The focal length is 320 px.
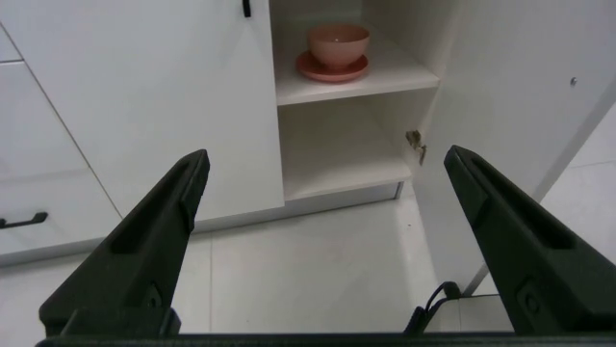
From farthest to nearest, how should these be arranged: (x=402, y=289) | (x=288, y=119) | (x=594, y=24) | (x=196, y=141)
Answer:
(x=288, y=119)
(x=402, y=289)
(x=196, y=141)
(x=594, y=24)

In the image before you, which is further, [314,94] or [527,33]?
[314,94]

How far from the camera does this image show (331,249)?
82.4 centimetres

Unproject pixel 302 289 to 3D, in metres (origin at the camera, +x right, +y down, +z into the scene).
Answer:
(-0.010, 0.264, 0.746)

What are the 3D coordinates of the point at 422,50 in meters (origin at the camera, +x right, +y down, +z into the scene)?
(0.270, -0.298, 0.730)

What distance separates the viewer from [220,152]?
0.653 metres

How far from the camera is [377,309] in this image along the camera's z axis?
0.716 meters

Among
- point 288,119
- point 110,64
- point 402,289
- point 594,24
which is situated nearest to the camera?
point 594,24

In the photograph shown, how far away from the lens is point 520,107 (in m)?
0.526

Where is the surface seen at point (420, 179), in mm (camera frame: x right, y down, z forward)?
(300, 4, 830)

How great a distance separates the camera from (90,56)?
49.2cm

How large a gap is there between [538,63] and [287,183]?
58.2cm

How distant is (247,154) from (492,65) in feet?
1.630

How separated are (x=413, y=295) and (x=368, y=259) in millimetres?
133

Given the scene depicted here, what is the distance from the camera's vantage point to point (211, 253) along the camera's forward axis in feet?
2.659

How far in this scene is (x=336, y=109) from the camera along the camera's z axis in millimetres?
1057

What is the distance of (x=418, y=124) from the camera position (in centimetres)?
79.1

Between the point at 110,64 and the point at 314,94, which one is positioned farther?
the point at 314,94

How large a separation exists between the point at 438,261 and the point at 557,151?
40.5 centimetres

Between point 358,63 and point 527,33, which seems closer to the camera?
point 527,33

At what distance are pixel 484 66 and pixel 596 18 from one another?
172mm

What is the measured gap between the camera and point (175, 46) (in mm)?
506

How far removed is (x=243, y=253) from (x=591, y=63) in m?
0.762
